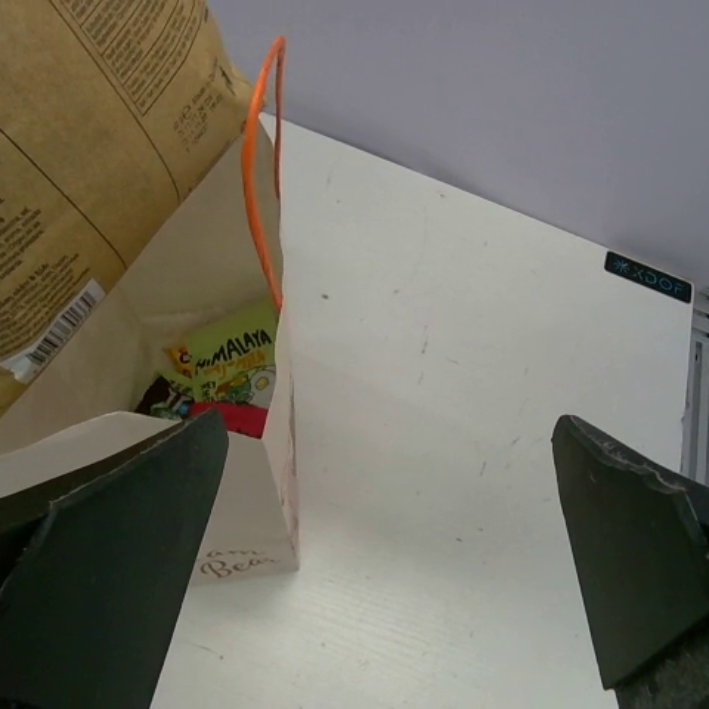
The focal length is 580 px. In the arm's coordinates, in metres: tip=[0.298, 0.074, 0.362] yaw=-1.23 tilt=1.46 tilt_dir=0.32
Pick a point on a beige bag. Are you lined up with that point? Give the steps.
Beige bag: at (89, 111)
Spot straight below the gripper: (321, 624)
Error right in the picture ≈ -0.107 m
Error up in the picture ≈ 0.111 m
Picture right, in the arm's axes = (cos(yaw), sin(yaw)) = (cos(-1.23), sin(-1.23)) = (0.334, -0.942)
Picture up, in the arm's axes = (-sin(yaw), cos(yaw)) = (0.942, 0.334)
Move = error right × picture right + error up × picture up = -0.107 × (0.334, -0.942) + 0.111 × (0.942, 0.334) = (0.069, 0.138) m
Target = tip + move = (0.298, 0.074) + (0.069, 0.138) = (0.367, 0.212) m
Distance to move = √(0.069² + 0.138²) = 0.154 m
Lined up (within 0.02 m)? 0.154 ≥ 0.02, so no
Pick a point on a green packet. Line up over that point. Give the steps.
Green packet: at (229, 347)
Spot straight below the gripper: (321, 624)
Error right in the picture ≈ -0.095 m
Error up in the picture ≈ 0.192 m
Picture right, in the arm's axes = (cos(yaw), sin(yaw)) = (cos(-1.23), sin(-1.23)) = (0.334, -0.942)
Picture up, in the arm's axes = (-sin(yaw), cos(yaw)) = (0.942, 0.334)
Move = error right × picture right + error up × picture up = -0.095 × (0.334, -0.942) + 0.192 × (0.942, 0.334) = (0.149, 0.154) m
Target = tip + move = (0.298, 0.074) + (0.149, 0.154) = (0.447, 0.228) m
Distance to move = √(0.149² + 0.154²) = 0.214 m
Lined up before the move (within 0.02 m)? 0.214 ≥ 0.02, so no
